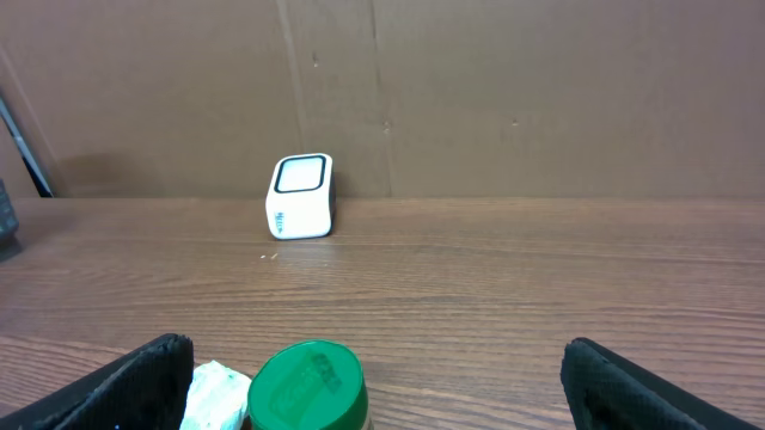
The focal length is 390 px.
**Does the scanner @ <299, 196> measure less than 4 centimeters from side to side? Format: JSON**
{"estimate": false}

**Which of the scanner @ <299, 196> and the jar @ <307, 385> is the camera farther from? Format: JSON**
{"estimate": "scanner"}

